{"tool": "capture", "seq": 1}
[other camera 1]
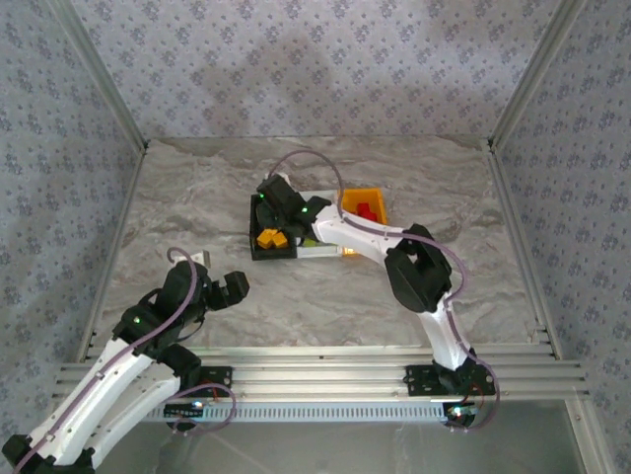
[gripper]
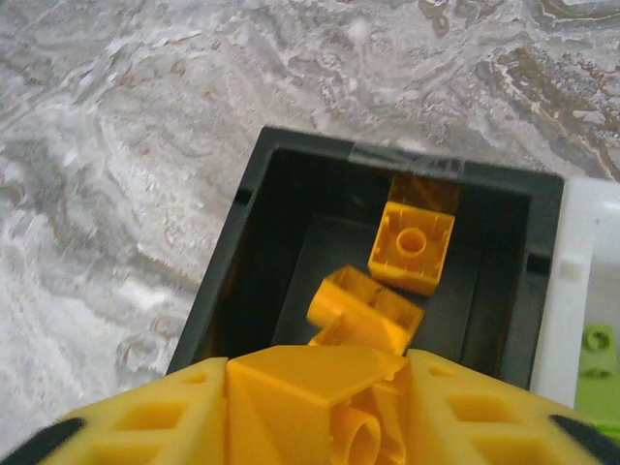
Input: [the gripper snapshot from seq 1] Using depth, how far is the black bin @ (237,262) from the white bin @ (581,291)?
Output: About 4.8 inches.
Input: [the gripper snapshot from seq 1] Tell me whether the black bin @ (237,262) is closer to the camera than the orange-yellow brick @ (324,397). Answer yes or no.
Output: no
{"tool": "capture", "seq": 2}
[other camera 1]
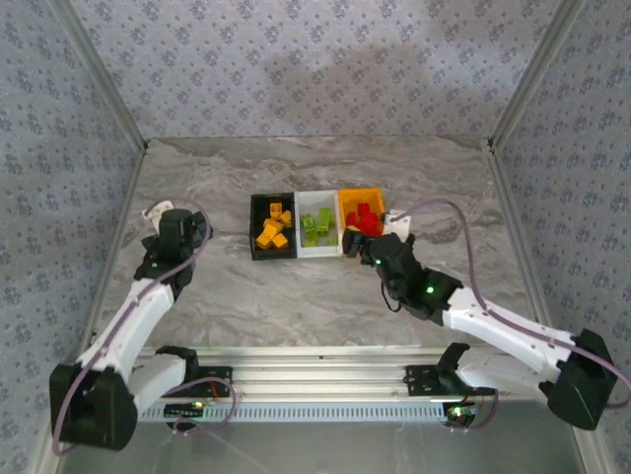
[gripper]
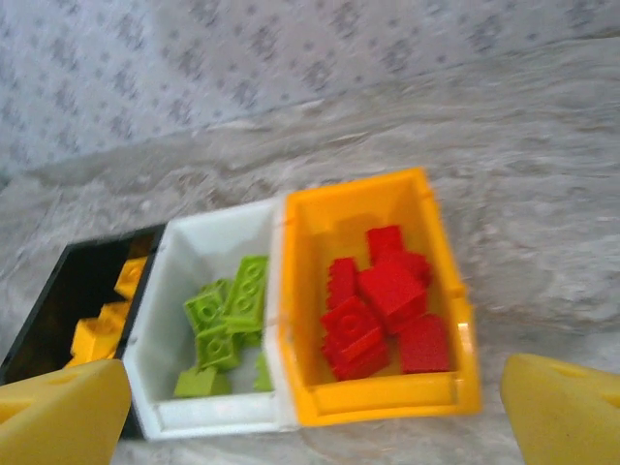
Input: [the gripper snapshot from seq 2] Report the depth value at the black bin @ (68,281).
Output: That's 14.7 inches.
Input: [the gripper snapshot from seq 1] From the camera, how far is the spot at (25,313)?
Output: I'd say 10.1 inches.
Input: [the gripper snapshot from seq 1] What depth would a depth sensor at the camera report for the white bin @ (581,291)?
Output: I'd say 4.7 inches.
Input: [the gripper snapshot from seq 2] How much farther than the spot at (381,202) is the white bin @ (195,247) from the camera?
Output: 2.0 inches behind.
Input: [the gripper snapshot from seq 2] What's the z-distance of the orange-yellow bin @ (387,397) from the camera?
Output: Somewhere near 9.5 inches.
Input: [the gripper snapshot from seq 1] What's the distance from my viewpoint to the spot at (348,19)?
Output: I'd say 10.8 inches.
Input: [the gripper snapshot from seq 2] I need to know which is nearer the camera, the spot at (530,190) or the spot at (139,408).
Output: The nearer one is the spot at (139,408).
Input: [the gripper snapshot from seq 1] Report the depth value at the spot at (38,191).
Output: The spot at (38,191) sits about 11.3 inches away.
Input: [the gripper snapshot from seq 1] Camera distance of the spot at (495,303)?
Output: Somewhere near 6.0 inches.
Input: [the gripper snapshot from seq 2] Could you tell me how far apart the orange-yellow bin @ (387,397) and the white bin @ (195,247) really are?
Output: approx 9.2 inches
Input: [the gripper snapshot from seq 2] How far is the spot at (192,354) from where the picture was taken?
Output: The depth is 13.8 inches.
